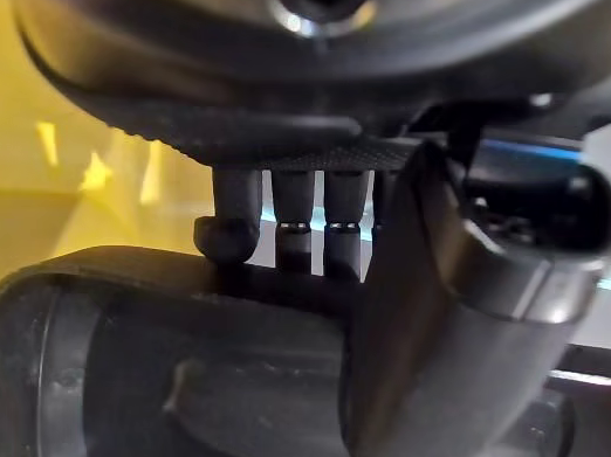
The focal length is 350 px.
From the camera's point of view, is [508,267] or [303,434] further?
[303,434]

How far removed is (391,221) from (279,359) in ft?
0.20

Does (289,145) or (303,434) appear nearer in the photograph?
(289,145)

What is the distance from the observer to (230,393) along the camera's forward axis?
0.383 feet

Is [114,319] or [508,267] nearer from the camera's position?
[508,267]

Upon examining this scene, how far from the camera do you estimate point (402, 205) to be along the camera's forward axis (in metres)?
0.07

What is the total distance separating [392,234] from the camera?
6.7 cm

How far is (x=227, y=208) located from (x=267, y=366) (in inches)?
2.06

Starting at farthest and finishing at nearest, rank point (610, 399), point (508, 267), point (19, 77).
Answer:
point (19, 77) > point (610, 399) > point (508, 267)

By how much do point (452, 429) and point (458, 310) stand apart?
0.03 meters

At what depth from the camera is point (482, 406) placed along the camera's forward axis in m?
0.06

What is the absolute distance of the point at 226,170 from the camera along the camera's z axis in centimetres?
10.7

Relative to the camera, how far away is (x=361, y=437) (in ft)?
0.26

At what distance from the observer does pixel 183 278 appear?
0.10 meters

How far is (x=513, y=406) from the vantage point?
61mm

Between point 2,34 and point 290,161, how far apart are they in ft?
0.43

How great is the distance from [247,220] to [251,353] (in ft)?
0.14

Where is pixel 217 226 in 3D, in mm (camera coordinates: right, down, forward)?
(-28, 0, 112)

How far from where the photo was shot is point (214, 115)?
2.18 inches

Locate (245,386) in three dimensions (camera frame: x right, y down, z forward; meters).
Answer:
(-0.020, 0.054, 0.115)

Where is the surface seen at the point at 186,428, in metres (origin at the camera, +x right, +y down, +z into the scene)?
(-0.043, 0.073, 0.123)

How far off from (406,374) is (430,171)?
3.7 centimetres

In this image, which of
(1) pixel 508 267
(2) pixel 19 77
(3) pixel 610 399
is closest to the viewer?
(1) pixel 508 267
